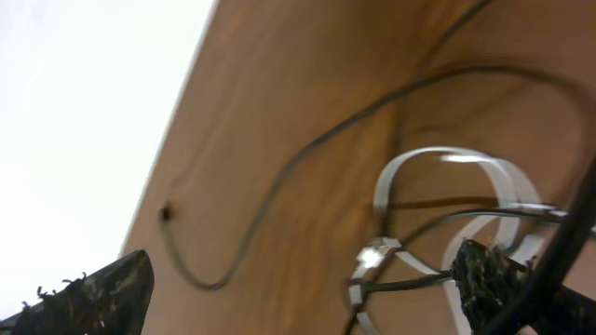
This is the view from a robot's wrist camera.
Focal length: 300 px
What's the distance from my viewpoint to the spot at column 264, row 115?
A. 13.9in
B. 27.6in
A
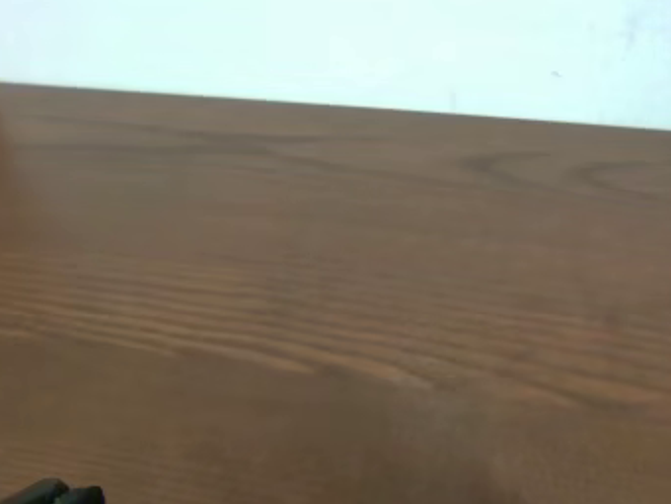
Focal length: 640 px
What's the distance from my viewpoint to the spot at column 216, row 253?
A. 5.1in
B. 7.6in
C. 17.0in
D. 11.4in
C
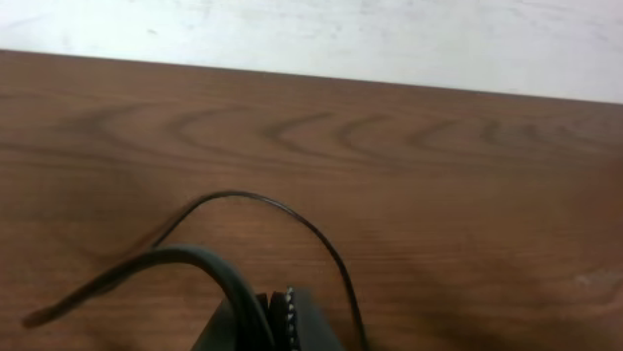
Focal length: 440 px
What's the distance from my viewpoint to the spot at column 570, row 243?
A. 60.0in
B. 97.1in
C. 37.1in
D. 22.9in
D
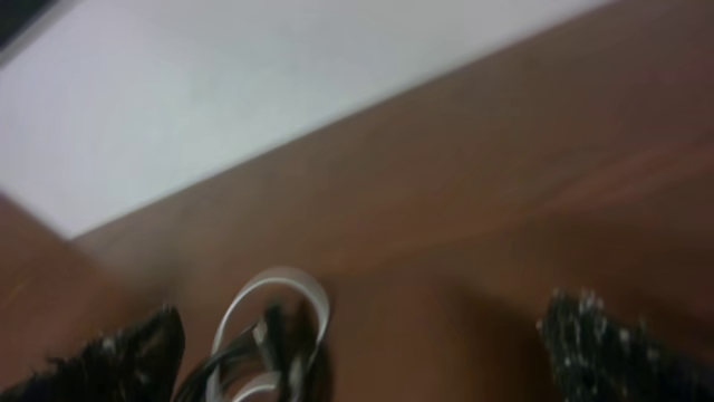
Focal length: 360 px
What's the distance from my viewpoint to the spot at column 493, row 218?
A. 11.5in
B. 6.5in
A
